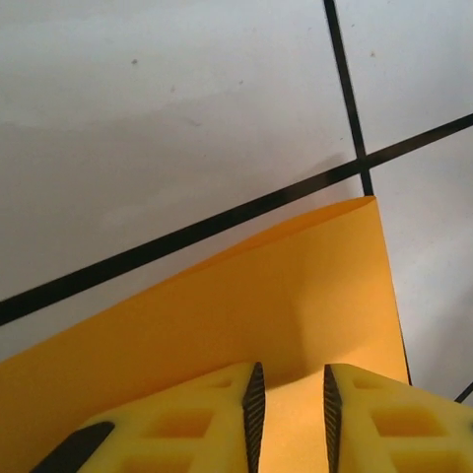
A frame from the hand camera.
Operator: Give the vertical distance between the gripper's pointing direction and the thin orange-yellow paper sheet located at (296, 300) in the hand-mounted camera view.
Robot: up by 1.7cm
